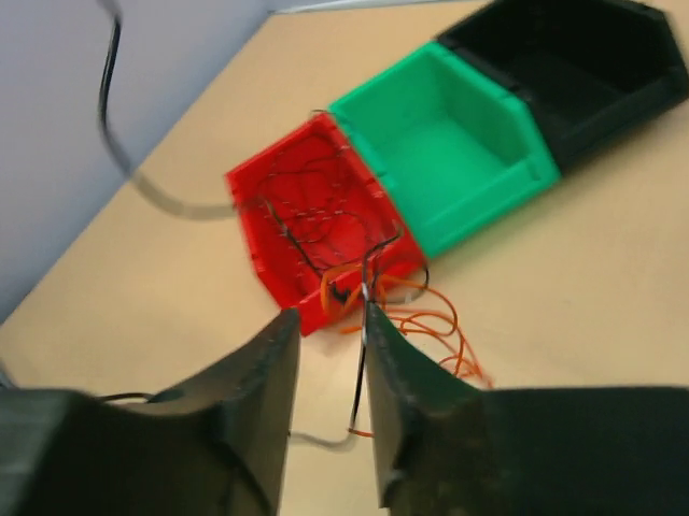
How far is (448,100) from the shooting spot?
421 millimetres

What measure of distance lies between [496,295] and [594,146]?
0.442 feet

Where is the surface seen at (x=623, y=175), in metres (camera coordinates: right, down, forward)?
(0.221, -0.068, 0.336)

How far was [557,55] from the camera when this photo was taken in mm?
421

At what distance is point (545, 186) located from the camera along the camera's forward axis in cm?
32.7

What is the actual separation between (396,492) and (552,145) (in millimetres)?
315

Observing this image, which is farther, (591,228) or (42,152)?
(42,152)

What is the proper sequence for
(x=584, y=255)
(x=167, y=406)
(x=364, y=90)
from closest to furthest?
(x=167, y=406) → (x=584, y=255) → (x=364, y=90)

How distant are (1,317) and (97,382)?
12.35 inches

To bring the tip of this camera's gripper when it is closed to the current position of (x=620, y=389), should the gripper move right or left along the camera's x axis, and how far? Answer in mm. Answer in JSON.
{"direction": "right", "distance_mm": 27}

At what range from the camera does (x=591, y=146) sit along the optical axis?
0.320 m

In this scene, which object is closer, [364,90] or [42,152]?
[364,90]

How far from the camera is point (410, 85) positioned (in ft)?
1.361

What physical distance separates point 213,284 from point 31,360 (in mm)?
270

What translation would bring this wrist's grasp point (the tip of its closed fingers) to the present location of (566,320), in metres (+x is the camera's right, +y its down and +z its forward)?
(0.160, 0.023, 0.148)

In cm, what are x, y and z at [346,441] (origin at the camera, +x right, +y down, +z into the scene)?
(0.0, 13.4, 31.6)

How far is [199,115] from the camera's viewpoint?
0.682 m

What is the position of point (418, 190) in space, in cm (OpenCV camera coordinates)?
(6.9, -6.8, 41.0)

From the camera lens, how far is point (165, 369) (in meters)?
0.424

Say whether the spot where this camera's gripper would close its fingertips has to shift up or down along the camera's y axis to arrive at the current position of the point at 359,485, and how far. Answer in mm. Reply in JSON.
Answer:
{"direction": "down", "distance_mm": 138}

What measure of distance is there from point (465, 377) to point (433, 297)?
0.071 metres

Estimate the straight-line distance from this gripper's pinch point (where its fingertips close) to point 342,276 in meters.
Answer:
0.186

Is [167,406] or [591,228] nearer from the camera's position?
[167,406]

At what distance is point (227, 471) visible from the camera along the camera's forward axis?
6.1cm

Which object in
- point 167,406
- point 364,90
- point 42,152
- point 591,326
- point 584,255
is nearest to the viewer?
point 167,406

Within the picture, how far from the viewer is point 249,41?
2.485ft

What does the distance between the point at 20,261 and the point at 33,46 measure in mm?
306
